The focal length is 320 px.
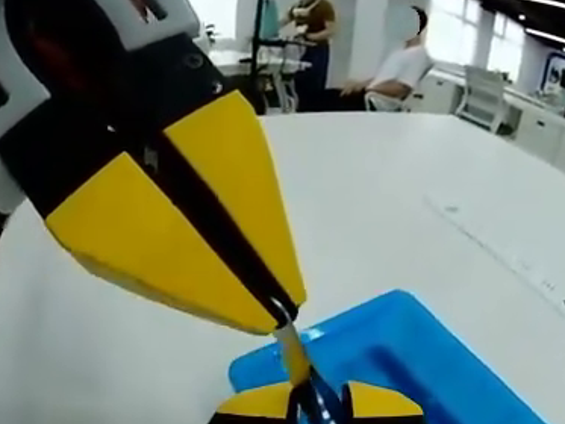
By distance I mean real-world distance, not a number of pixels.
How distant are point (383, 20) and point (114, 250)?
380.6 centimetres

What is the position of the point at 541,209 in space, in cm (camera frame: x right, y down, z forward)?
(44.1, -0.8, 41.5)

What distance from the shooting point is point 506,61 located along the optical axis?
4.277m

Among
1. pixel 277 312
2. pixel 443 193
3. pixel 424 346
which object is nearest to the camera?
pixel 277 312

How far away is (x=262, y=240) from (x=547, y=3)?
5.609 metres

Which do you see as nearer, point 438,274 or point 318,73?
point 438,274

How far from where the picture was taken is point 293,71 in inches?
80.39

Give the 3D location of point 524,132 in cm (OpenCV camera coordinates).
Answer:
(186.9, -65.4, 191.0)

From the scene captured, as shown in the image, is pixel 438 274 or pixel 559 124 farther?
pixel 559 124

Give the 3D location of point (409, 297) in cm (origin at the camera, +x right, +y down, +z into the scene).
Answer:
(8.0, 5.5, 18.7)

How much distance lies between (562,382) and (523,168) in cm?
57.5

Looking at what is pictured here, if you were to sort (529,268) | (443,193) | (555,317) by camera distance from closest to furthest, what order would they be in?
(555,317) → (529,268) → (443,193)

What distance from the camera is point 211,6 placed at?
3.348 meters

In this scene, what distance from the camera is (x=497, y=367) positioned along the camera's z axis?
0.188 metres

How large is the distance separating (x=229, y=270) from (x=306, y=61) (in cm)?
238.3

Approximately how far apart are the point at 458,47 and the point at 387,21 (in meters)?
2.140

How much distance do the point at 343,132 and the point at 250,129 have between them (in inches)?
24.11

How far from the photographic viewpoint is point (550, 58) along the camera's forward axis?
3.941 meters

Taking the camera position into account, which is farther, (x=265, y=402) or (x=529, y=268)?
(x=529, y=268)

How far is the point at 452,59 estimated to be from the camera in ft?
13.874

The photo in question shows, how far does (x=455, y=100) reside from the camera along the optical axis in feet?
7.931

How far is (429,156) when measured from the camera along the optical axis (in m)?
0.563

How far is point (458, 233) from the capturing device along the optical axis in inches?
13.56
